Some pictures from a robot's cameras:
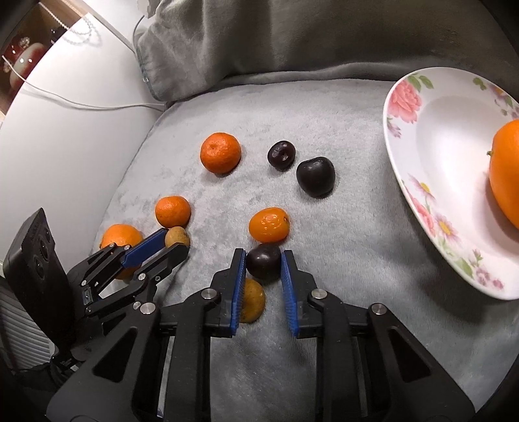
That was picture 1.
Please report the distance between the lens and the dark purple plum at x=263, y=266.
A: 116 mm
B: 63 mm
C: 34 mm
A
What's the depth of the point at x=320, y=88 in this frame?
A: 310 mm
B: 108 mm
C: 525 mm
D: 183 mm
D
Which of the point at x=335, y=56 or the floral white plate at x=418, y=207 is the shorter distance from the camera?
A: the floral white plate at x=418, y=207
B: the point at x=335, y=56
A
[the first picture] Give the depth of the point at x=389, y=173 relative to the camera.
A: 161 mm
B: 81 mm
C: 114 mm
C
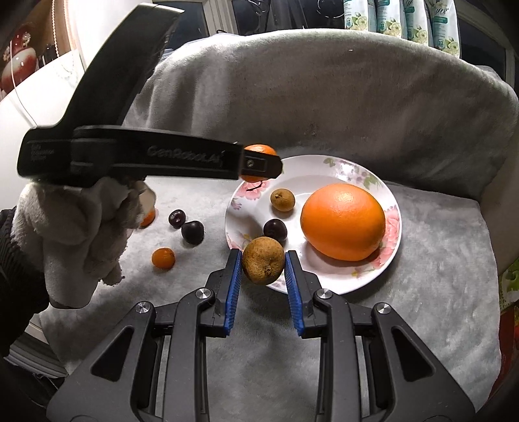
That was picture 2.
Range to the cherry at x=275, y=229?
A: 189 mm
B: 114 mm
A
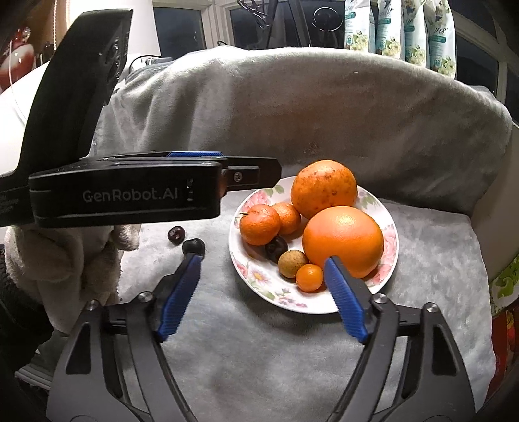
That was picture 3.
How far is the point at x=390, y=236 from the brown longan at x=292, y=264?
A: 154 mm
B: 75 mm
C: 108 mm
C
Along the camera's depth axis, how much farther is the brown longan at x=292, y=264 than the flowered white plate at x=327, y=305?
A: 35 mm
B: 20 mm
A
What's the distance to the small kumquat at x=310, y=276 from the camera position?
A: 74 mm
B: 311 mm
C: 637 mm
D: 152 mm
D
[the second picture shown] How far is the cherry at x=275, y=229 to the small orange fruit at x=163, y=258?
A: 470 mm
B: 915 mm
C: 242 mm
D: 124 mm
D
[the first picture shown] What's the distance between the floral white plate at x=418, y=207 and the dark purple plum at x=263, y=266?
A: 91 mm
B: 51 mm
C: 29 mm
A
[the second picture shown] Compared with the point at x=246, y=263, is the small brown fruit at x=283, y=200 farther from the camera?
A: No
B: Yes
B
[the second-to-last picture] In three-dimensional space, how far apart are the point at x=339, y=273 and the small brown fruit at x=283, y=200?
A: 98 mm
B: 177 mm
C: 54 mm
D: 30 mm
A
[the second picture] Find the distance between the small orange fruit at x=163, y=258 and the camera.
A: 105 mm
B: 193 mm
B
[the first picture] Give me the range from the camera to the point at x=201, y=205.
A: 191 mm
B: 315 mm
A
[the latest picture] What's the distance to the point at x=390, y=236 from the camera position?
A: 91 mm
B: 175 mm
B
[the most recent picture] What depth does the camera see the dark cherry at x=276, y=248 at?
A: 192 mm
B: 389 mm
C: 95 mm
A
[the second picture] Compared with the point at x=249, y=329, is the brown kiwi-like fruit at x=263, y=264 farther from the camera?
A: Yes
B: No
B
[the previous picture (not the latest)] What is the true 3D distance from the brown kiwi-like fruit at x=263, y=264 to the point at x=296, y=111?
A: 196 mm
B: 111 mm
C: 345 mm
A
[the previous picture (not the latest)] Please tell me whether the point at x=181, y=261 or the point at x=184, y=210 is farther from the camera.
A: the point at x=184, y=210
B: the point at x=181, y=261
A
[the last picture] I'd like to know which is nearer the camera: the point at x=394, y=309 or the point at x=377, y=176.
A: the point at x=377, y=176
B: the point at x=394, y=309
B
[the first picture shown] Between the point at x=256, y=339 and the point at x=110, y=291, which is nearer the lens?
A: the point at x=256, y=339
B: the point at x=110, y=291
A
